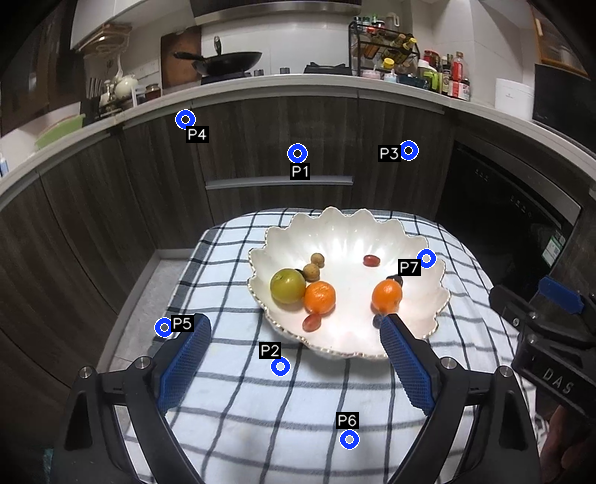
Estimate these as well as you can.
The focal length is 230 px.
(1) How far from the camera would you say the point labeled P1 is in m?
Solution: 0.771
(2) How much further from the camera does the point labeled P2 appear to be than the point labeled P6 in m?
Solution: 0.077
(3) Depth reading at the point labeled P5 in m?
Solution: 0.288
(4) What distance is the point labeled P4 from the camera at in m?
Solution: 0.660
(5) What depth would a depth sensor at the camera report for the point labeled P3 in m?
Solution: 0.737
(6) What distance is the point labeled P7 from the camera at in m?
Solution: 0.321
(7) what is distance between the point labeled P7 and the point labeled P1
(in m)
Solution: 0.615
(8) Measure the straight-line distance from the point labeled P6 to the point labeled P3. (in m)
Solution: 0.895
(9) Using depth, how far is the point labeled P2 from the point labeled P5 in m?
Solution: 0.180
